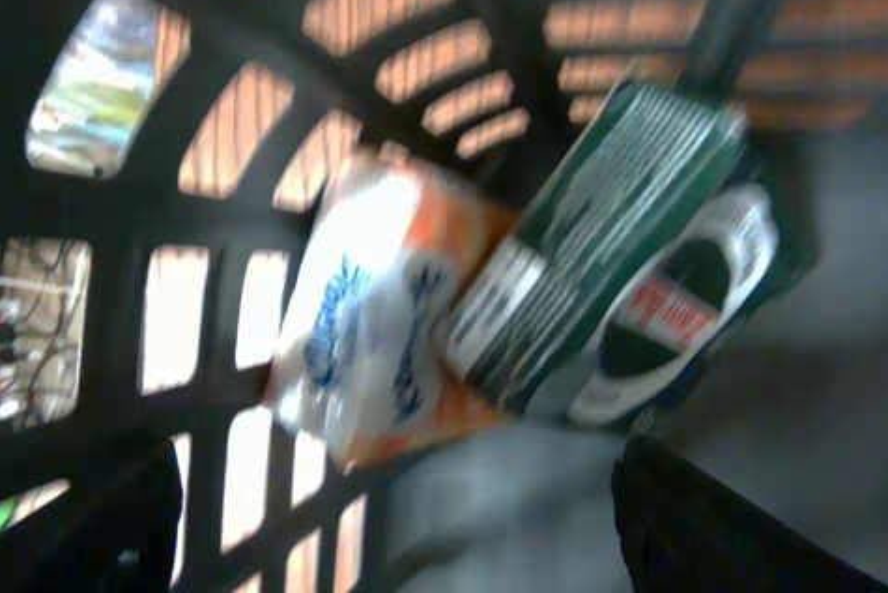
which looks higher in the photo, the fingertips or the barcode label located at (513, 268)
The barcode label located at (513, 268).
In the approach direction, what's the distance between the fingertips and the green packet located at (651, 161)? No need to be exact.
About 3 cm.
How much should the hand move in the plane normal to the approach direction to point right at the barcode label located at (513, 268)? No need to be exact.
2 cm to the right, then 2 cm up.
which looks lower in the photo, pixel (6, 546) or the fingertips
Pixel (6, 546).
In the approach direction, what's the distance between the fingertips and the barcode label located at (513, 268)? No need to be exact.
About 3 cm.
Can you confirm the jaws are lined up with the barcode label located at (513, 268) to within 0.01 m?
No.
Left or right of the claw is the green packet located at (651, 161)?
Right.
